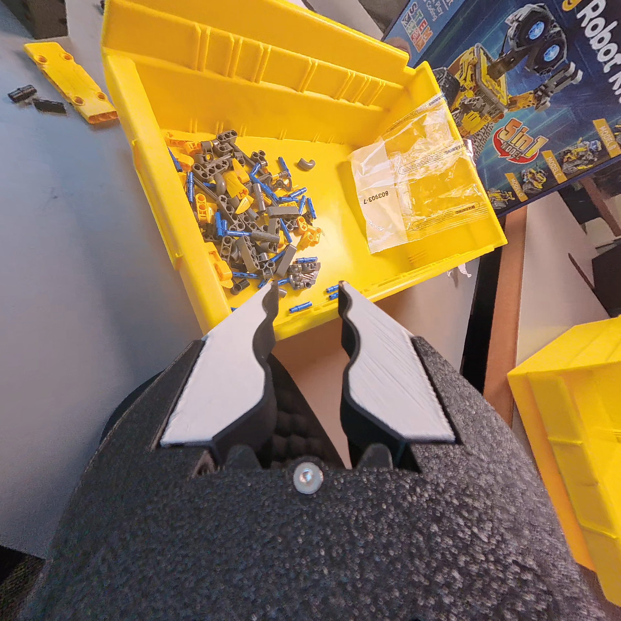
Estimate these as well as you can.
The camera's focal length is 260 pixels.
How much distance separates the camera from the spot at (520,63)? Approx. 30.7 cm.
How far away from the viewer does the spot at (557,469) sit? Approx. 24.9 cm.
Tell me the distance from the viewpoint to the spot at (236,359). Approx. 8.5 cm.
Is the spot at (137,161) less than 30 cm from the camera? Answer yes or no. Yes.
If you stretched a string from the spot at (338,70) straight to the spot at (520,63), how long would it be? Approx. 24.4 cm.
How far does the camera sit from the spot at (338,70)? Approx. 23.8 cm.
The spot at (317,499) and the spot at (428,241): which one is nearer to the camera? The spot at (317,499).
